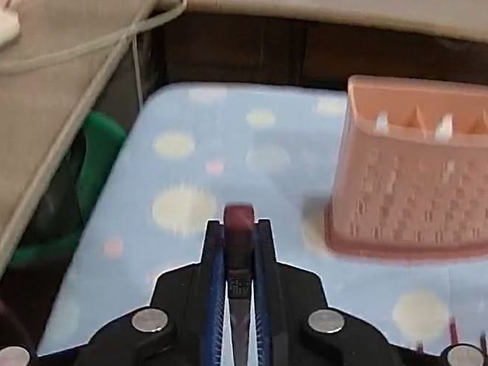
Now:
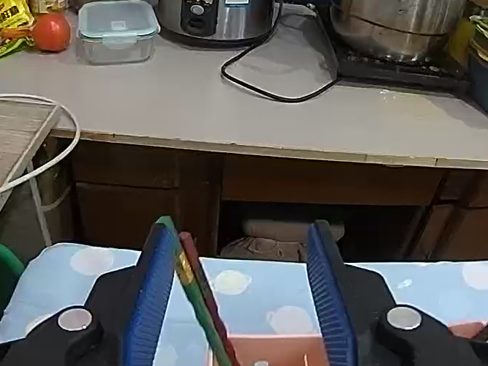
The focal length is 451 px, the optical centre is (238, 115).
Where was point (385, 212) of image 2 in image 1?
hidden
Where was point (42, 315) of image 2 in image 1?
[166, 134]
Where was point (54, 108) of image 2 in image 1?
out of view
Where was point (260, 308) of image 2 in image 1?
hidden
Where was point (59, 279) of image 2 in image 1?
[181, 108]
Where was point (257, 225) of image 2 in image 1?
hidden
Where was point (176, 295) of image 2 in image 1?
[285, 116]
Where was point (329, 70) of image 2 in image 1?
out of view
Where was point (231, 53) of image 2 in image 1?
out of view
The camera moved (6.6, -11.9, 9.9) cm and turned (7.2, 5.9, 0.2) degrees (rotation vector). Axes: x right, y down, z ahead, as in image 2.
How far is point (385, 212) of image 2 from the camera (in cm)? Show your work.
Match in image 1: hidden, so can't triangulate
Depth by eye ≈ 104.0 cm
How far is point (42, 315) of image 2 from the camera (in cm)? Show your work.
Match in image 1: (166, 134)
Lens distortion: too large to triangulate
Depth by eye ≈ 39.7 cm
